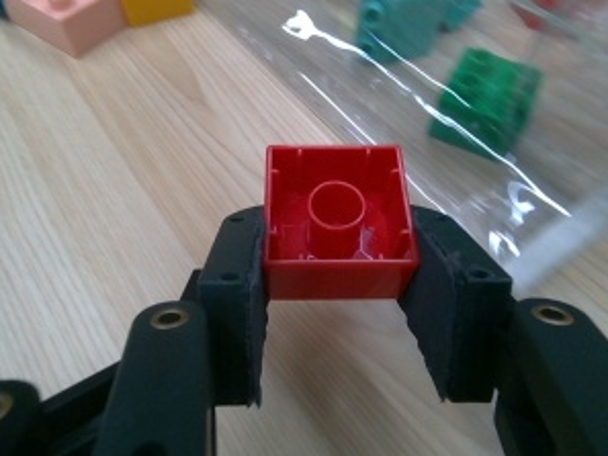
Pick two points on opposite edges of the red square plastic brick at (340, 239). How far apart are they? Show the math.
True size ≈ 3.3 cm
Edge pixels: (339, 149), (342, 298)
Size in the image = √((342 − 339)² + (298 − 149)²) = 149 px
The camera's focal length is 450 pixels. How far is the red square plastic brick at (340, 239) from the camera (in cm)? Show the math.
Distance from the camera = focal length × true size ÷ size in the image = 450 × 3.3 ÷ 149 = 10.0 cm
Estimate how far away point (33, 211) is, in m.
0.153
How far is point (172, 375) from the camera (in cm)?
5.5
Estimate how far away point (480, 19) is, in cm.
22.0
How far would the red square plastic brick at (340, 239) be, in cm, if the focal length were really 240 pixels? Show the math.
Distance from the camera = focal length × true size ÷ size in the image = 240 × 3.3 ÷ 149 = 5.3 cm
